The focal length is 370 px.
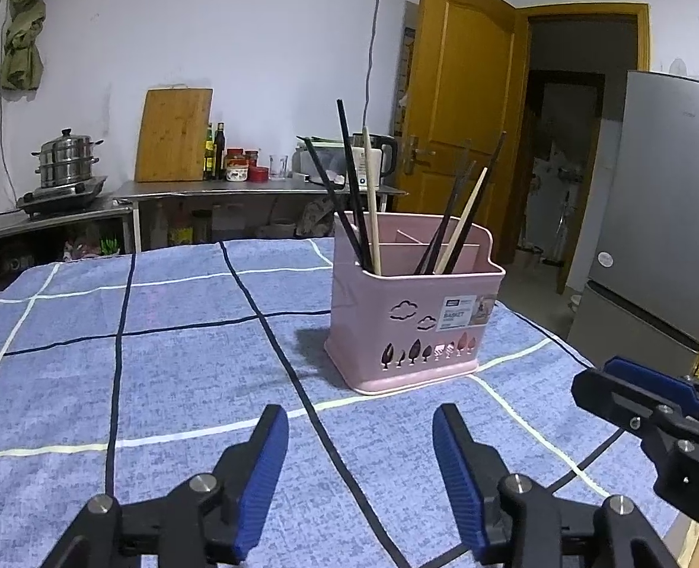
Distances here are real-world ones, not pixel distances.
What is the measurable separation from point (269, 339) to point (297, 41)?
5.579ft

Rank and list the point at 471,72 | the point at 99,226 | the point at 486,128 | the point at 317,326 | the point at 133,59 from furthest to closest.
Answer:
the point at 486,128, the point at 471,72, the point at 133,59, the point at 99,226, the point at 317,326

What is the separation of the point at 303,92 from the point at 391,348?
167.9 centimetres

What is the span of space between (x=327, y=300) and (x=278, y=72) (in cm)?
152.1

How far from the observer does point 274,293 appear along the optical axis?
0.470 metres

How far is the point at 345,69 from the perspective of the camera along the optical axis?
1.655m

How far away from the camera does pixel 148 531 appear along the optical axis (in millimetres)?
59

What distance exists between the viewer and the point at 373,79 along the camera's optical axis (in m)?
1.737

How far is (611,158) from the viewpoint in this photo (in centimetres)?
223.3

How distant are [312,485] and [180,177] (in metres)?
1.552

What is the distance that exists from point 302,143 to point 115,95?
3.062ft

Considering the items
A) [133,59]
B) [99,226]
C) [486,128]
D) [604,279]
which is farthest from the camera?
[486,128]

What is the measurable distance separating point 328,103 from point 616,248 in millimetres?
1452

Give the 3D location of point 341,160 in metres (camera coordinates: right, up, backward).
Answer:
(-0.036, 0.551, -1.570)

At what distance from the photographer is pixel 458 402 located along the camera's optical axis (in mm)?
303

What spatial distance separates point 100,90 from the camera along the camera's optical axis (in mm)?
1179

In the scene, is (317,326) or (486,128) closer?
(317,326)

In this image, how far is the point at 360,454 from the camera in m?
0.239

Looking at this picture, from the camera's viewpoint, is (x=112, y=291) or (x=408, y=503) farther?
(x=112, y=291)

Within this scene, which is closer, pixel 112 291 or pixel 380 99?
pixel 112 291

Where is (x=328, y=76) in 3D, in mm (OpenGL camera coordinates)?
(-109, 1058, -1638)

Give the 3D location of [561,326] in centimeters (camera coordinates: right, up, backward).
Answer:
(144.8, -26.3, -219.0)

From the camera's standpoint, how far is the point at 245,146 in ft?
5.252
